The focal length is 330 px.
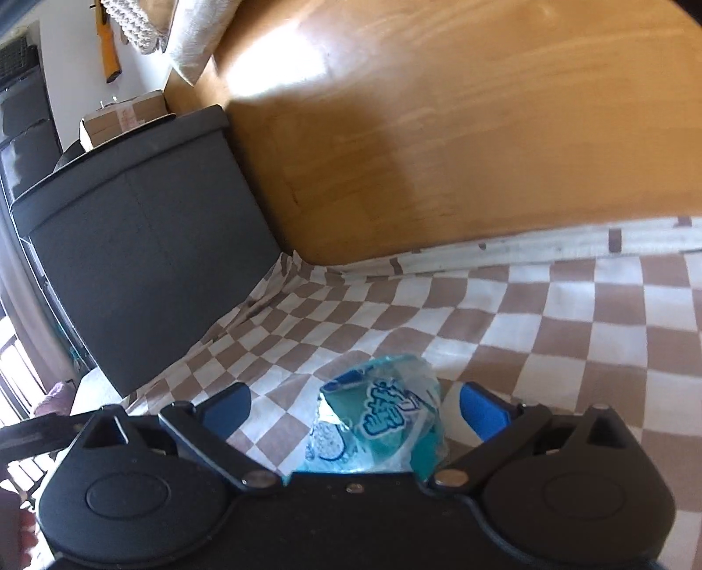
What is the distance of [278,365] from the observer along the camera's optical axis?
323 mm

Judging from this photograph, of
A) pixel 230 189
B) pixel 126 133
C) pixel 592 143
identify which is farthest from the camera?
pixel 230 189

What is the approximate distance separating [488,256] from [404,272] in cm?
10.9

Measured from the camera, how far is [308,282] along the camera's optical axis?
49.7 centimetres

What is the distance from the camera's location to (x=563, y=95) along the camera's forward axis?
0.566 ft

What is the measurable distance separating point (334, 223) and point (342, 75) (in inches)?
7.83

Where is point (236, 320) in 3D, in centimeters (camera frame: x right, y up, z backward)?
(-17.9, -2.4, -45.0)

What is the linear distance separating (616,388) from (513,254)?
0.552ft

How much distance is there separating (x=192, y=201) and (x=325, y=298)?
24.9 cm

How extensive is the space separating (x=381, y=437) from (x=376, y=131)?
0.966ft

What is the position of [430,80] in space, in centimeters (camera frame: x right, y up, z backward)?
(6.3, 19.8, -23.6)

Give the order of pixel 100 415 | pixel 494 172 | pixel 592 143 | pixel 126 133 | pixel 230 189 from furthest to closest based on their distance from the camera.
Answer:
pixel 230 189
pixel 126 133
pixel 494 172
pixel 592 143
pixel 100 415

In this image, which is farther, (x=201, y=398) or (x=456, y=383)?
(x=201, y=398)

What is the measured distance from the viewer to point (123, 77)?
70.8 cm

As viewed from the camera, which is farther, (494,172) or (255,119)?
(255,119)

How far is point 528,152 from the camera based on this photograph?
22.2 centimetres

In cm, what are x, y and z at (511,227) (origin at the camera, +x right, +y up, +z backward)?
(14.0, 7.1, -27.4)

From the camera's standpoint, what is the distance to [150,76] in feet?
1.925

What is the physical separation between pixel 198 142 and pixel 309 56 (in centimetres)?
23.1

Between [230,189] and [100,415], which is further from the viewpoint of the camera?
[230,189]

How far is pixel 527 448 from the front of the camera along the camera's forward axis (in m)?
0.068

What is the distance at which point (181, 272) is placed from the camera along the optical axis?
1.366 feet

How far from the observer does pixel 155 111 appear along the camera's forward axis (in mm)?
542
